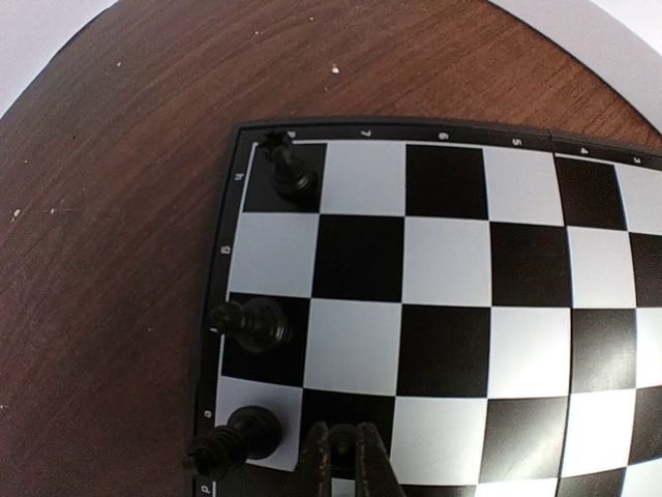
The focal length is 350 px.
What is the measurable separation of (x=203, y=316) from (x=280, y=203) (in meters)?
0.053

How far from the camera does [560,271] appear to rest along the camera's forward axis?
111 mm

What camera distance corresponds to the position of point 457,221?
12.1cm

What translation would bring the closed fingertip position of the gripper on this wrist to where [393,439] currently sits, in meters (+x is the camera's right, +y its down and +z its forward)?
(0.017, 0.007, 0.012)

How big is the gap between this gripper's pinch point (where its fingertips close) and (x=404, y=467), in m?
0.029

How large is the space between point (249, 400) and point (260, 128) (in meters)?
0.112

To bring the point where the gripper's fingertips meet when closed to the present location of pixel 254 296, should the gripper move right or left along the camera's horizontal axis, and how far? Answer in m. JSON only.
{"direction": "left", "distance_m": 0.032}

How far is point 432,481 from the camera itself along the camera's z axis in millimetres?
99

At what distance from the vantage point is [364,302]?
11.9 cm

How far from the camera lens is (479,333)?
11.0 centimetres

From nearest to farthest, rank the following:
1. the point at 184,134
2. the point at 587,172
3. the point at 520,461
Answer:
the point at 520,461 → the point at 587,172 → the point at 184,134

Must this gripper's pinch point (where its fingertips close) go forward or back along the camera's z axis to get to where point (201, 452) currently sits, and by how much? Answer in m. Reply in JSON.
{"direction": "back", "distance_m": 0.021}

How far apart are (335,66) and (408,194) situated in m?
0.093

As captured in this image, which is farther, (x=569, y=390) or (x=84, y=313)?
(x=84, y=313)

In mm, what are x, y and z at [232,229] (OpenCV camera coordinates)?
(-43, -12, 133)

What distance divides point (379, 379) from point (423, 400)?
0.017 meters

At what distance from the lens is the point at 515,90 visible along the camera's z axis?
0.494ft

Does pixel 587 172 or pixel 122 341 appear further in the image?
pixel 122 341

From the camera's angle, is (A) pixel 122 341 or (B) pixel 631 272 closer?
(B) pixel 631 272

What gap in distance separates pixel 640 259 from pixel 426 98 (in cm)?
12.3

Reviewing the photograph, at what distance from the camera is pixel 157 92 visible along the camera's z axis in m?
0.185

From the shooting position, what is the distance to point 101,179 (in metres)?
0.174

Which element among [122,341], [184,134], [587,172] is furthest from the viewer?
[184,134]

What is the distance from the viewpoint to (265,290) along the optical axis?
0.124 m

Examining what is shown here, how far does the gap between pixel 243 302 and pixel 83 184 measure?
0.150 m

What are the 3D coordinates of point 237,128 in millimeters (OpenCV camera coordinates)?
(-46, -58, 144)

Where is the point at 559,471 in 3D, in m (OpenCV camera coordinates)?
(0.079, 0.076, 0.092)
